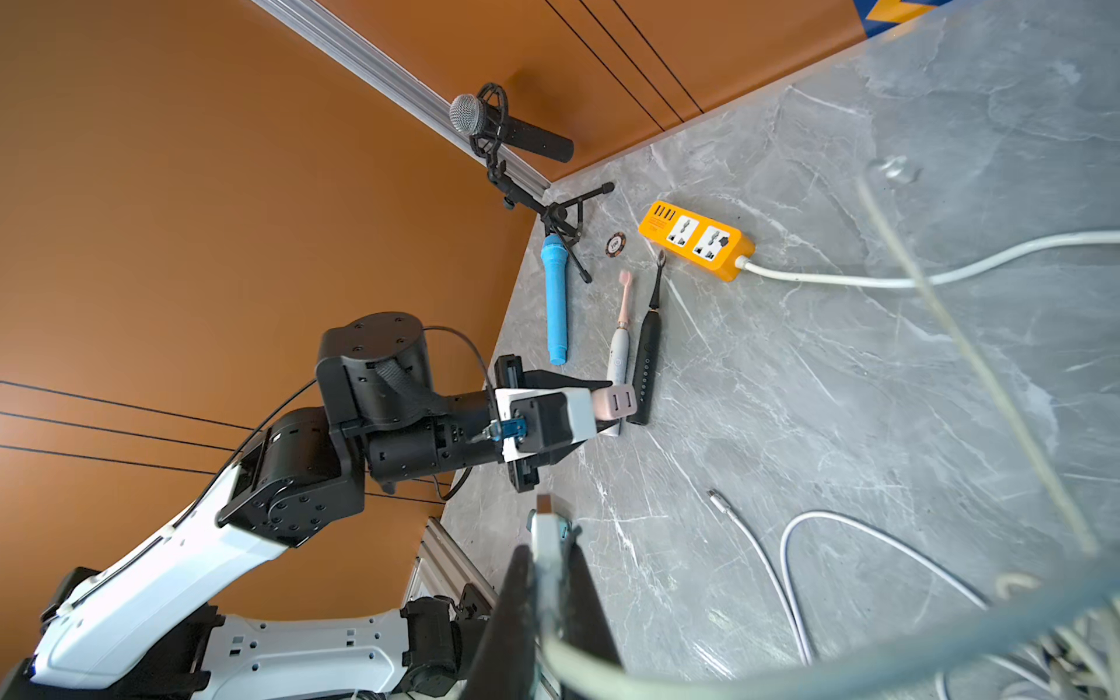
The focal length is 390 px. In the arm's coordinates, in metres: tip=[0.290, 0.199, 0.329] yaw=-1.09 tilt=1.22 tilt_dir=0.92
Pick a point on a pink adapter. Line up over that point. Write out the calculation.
Pink adapter: at (616, 403)
Going straight down, the gripper lands at: (898, 592)
Offset right in the image ≈ -0.123 m
Offset up in the image ≈ 0.132 m
Image right, in the arm's axes = (cos(yaw), sin(yaw)) = (cos(-1.09), sin(-1.09)) = (0.462, -0.887)
Image up, in the arm's axes = (-sin(yaw), cos(yaw)) = (0.887, 0.462)
Move = offset right * image right + offset up * image up = -0.123 * (0.462, -0.887) + 0.132 * (0.887, 0.462) = (0.060, 0.170) m
Goal = tip + move = (0.290, 0.199) + (0.060, 0.170) = (0.350, 0.369) m
Distance to move = sqrt(0.060^2 + 0.170^2) = 0.180 m
Lined up before moving (within 0.02 m)? 0.180 >= 0.02, so no
